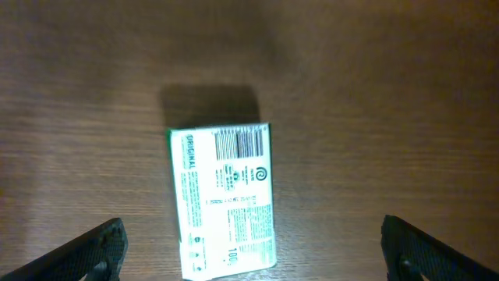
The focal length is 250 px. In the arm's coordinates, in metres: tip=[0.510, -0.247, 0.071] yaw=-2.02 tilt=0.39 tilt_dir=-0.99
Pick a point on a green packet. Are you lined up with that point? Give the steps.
Green packet: at (224, 198)
Where the gripper would land: (230, 194)
Gap right in the image ≈ -0.003 m
Gap up in the image ≈ -0.001 m
Image right, in the arm's axes = (cos(yaw), sin(yaw)) = (cos(-2.02), sin(-2.02)) = (-0.434, -0.901)
Image up, in the arm's axes = (-sin(yaw), cos(yaw)) = (0.901, -0.434)
Move = gap right × image right + gap up × image up = -0.003 × (-0.434, -0.901) + (-0.001) × (0.901, -0.434) = (0.000, 0.003) m
Goal = tip + move = (0.510, -0.247) + (0.000, 0.003) = (0.510, -0.244) m
Distance to move = √(0.000² + 0.003²) = 0.003 m
Lined up (within 0.02 m)? 0.003 < 0.02, so yes
